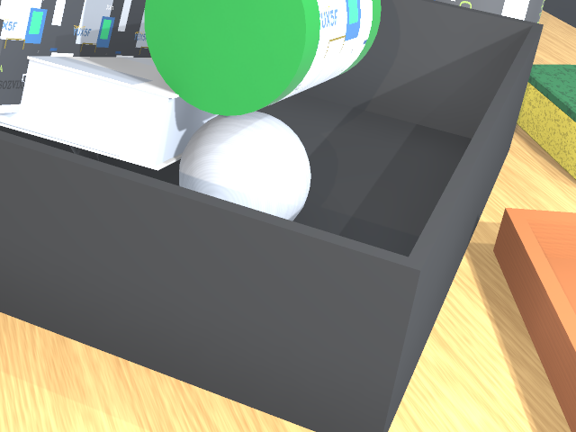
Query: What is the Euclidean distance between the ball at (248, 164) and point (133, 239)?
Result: Approx. 3.0 in.
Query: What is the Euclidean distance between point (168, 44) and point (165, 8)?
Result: Approx. 0.5 in.
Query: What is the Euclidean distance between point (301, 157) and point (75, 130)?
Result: Approx. 3.6 in.
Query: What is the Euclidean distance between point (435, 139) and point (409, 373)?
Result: Approx. 8.3 in.
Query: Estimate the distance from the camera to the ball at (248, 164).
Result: Approx. 13.3 in.
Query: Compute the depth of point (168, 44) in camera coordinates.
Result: Approx. 13.0 in.
